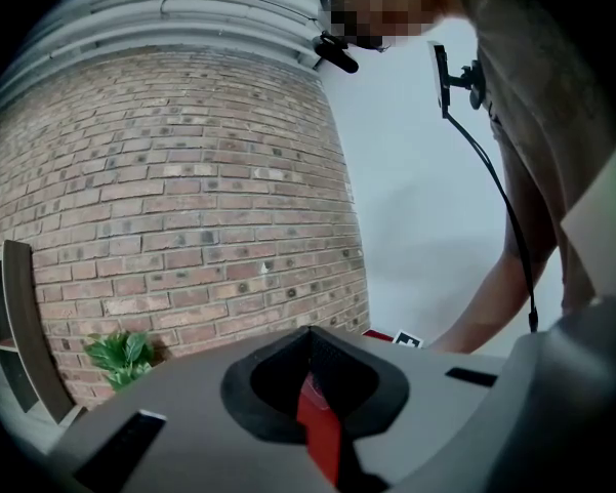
What's the distance between the point at <442, 242> and the brick wall at <181, 192>?

My estimate is 38.2 in.

Please compare the point at <297, 196> and the point at <245, 297> and say which is nearer to the camera.

The point at <245, 297> is closest.

Which is more close to camera, the brick wall at <181, 192> or the point at <444, 236>?

The brick wall at <181, 192> is nearer the lens.

